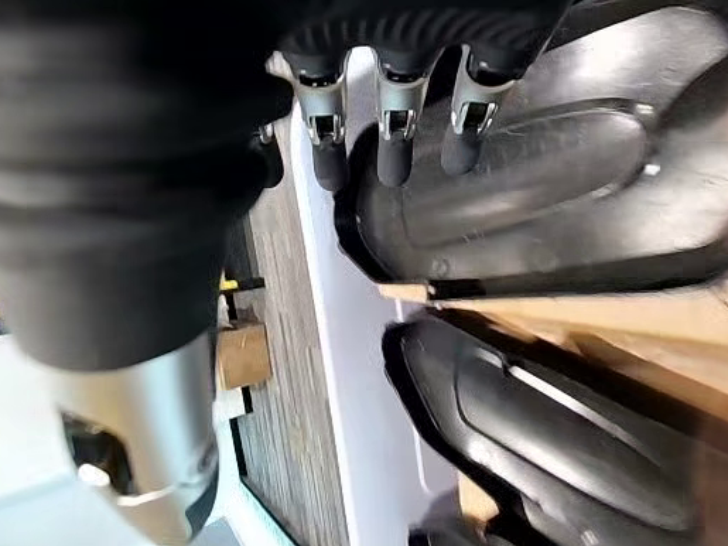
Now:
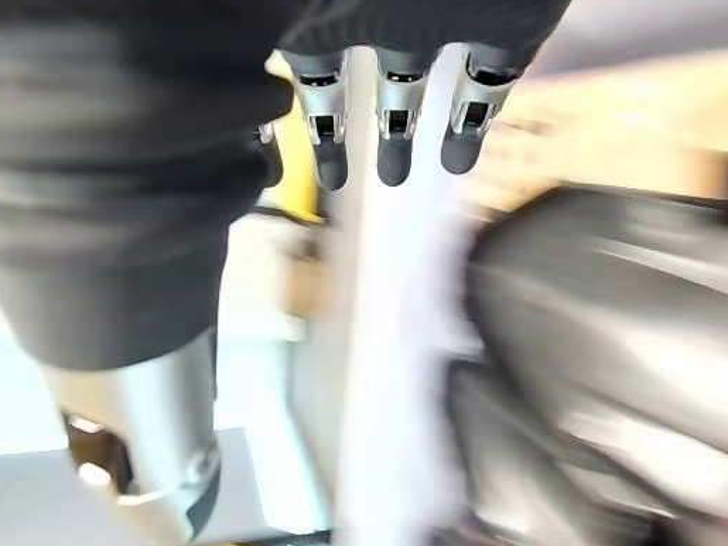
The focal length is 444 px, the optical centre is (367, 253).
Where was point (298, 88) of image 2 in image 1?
on the gripper
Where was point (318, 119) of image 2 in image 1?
on the gripper
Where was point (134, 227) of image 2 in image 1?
on the gripper
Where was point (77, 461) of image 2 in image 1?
on the gripper
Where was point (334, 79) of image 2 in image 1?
on the gripper
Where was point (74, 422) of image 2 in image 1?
on the gripper
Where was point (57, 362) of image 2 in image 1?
on the gripper
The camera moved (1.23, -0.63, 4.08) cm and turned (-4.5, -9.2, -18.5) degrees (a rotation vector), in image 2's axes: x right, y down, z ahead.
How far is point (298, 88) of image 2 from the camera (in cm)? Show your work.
Match in image 1: it moves with the camera, so can't triangulate
Estimated depth ≈ 13.6 cm
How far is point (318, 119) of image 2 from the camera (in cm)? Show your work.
Match in image 1: it moves with the camera, so can't triangulate
Estimated depth ≈ 15.0 cm
